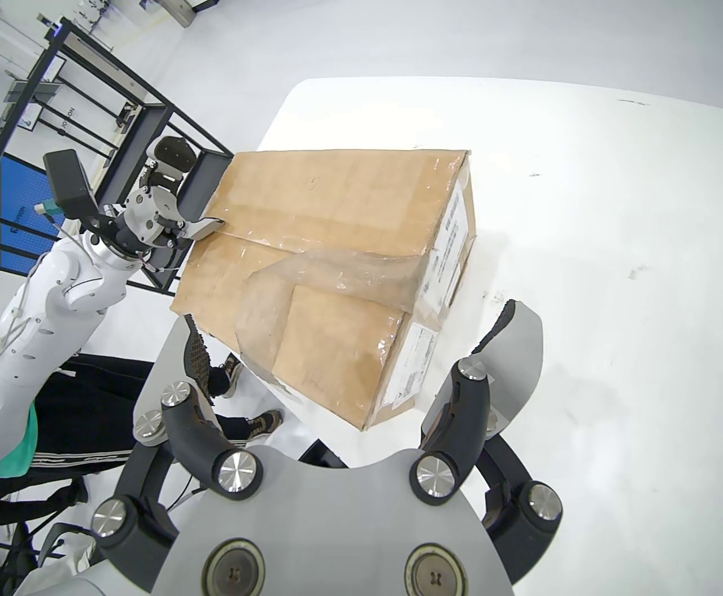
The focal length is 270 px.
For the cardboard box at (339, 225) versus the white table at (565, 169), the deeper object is the white table.
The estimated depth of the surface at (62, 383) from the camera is 55.9cm.
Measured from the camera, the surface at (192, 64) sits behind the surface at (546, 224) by 256.1cm.
